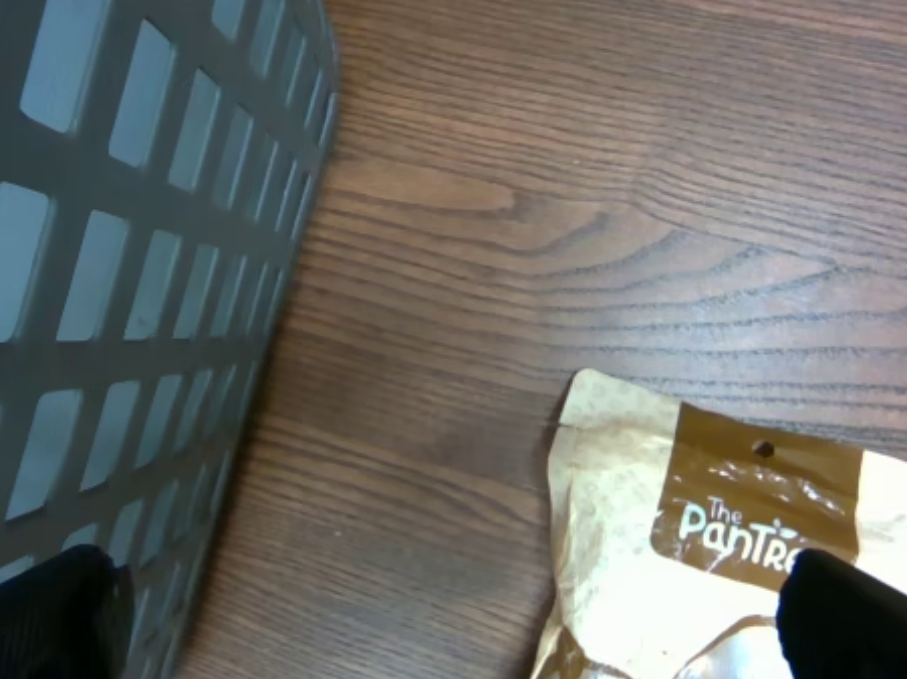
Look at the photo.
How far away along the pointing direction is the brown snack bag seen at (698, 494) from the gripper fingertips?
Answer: Around 12.4 cm
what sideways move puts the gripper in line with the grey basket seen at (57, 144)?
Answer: Left by 6.4 cm
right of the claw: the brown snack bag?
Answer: Yes
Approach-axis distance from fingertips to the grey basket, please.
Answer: Around 4.5 cm
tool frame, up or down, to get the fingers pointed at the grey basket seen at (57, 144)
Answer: Up
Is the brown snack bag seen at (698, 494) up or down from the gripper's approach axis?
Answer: Down
